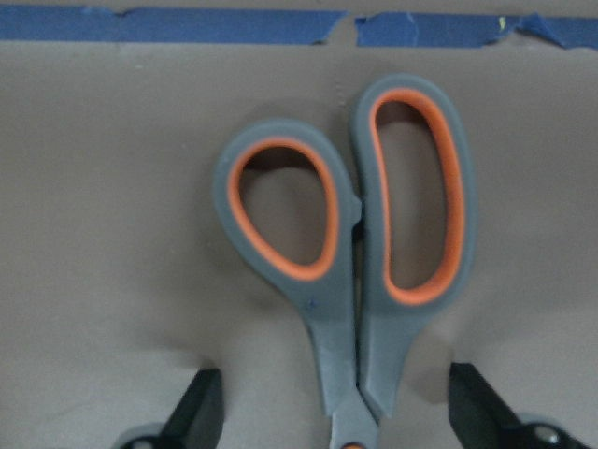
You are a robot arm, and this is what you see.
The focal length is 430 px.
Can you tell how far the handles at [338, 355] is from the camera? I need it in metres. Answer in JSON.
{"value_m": 0.134}
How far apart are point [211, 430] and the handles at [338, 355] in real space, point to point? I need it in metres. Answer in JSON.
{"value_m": 0.044}
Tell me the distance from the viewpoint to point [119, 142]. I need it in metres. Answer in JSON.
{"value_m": 0.130}
